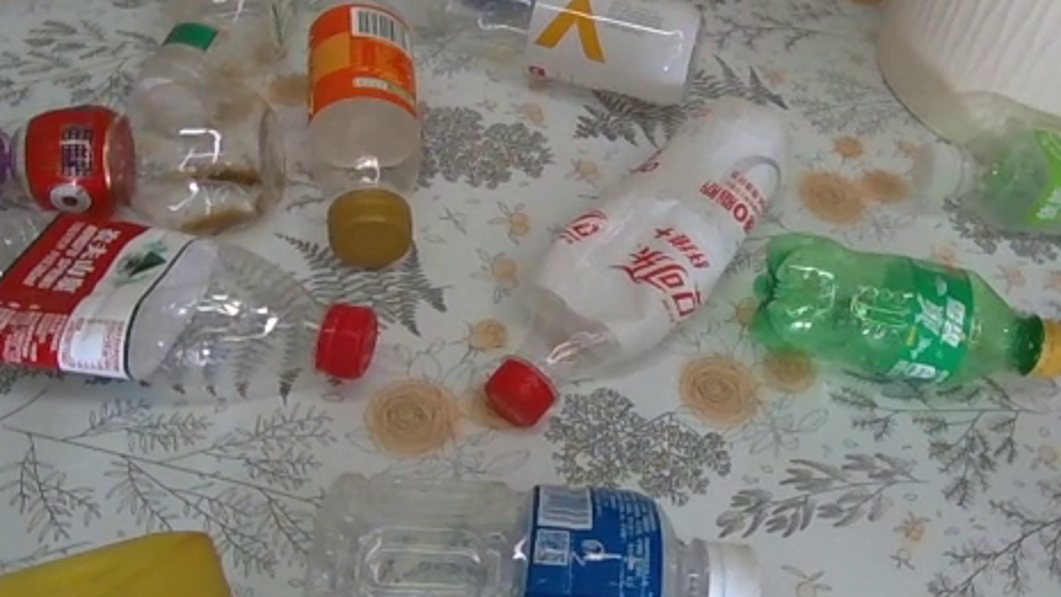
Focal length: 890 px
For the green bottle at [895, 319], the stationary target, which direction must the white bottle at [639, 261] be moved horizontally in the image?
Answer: right
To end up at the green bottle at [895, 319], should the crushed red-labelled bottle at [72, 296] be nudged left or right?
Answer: right
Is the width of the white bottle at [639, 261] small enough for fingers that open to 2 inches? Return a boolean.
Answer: false
